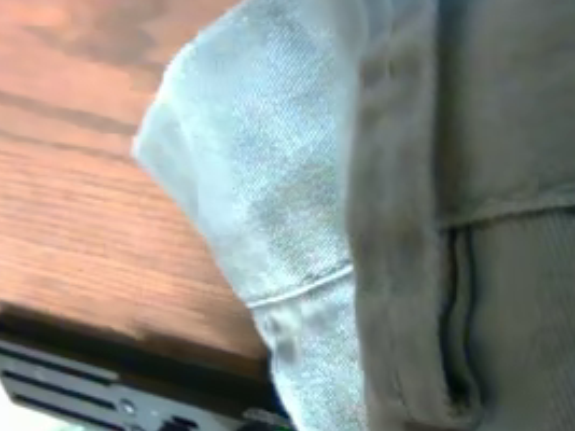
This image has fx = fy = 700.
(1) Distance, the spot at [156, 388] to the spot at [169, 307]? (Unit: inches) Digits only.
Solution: 1.8
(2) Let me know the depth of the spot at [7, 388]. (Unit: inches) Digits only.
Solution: 17.8
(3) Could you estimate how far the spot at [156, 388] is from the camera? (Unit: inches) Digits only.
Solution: 14.5
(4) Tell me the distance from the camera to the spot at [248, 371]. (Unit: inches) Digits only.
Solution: 14.0
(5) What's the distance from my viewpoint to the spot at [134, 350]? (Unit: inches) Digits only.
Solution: 15.5
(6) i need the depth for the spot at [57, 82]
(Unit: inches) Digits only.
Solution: 12.2
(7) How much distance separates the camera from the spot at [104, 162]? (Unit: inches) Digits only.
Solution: 12.7
